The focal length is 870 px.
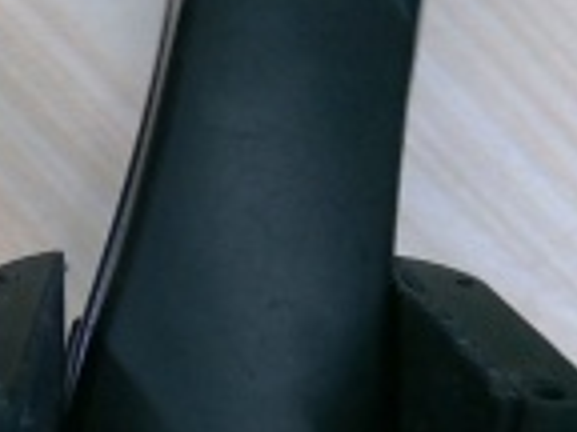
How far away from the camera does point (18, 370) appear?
0.233ft

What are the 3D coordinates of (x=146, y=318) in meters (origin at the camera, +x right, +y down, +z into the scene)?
(-0.014, 0.010, 0.081)

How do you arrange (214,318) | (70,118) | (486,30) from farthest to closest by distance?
(486,30) → (70,118) → (214,318)

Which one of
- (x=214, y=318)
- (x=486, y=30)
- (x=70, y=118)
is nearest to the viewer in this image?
(x=214, y=318)

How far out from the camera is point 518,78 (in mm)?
211

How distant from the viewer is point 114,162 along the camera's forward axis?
191 mm

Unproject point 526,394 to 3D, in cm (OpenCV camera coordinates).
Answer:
(1.9, 1.5, 7.4)

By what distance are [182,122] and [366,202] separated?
19 mm

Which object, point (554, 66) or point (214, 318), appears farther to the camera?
point (554, 66)

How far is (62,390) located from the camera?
3.35 inches

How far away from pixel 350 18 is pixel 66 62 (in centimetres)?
12.2

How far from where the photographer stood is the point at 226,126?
0.272 feet

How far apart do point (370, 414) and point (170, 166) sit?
31 mm

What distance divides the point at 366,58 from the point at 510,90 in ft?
0.43

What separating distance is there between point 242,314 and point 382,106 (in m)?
0.03

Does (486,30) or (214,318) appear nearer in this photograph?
(214,318)

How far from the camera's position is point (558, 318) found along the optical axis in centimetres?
20.0

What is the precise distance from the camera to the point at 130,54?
0.20 m

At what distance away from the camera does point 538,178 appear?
0.677ft

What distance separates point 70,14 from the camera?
0.20 m

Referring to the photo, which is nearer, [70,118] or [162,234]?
[162,234]

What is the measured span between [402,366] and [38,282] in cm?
3.9

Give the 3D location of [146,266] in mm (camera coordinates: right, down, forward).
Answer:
(-14, 5, 82)
